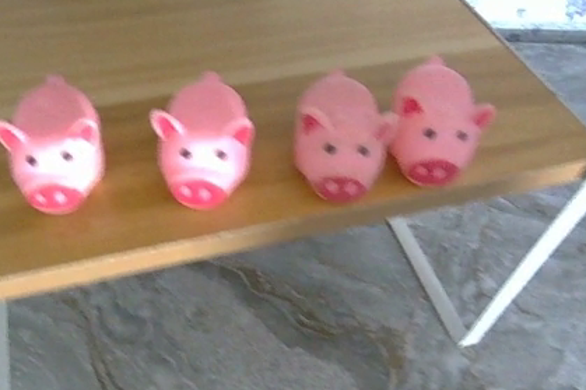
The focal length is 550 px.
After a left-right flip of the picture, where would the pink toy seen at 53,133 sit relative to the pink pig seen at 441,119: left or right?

right

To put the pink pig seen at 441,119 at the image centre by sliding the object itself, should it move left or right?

left

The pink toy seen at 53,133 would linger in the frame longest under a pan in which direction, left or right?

left

